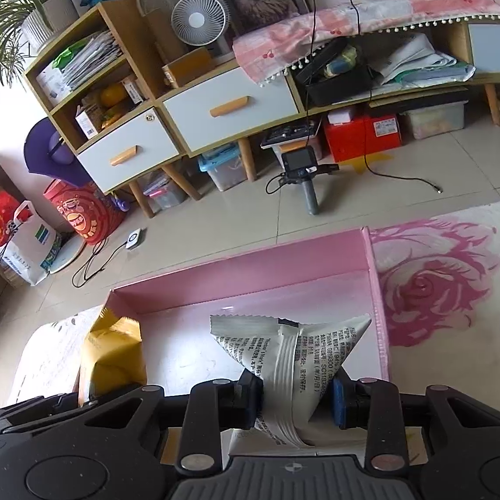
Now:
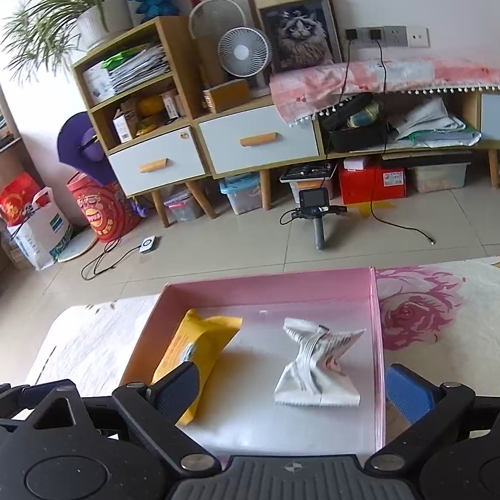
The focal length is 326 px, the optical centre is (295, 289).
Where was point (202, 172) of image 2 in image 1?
[176, 152]
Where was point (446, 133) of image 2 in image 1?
[436, 70]
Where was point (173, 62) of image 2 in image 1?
[123, 44]
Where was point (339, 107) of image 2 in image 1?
[312, 57]
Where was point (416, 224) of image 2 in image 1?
[418, 173]
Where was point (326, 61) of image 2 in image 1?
[291, 14]
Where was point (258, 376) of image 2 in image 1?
hidden
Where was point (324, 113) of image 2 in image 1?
[297, 66]
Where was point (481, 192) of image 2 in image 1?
[484, 132]
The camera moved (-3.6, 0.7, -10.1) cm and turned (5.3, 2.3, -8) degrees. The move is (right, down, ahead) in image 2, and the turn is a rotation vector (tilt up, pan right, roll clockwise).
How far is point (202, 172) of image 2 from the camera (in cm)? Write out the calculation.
Same point in image 1: (176, 152)
Lens distortion: too large to triangulate
Depth by eye ≈ 104.7 cm
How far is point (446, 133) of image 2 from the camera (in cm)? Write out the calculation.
Same point in image 1: (436, 70)
Lens distortion: too large to triangulate
Depth by eye ≈ 86.7 cm
